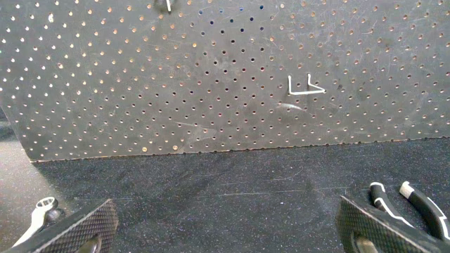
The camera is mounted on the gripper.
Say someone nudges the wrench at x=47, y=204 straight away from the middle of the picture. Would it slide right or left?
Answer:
left
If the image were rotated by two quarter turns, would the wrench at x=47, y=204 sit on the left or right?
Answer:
right
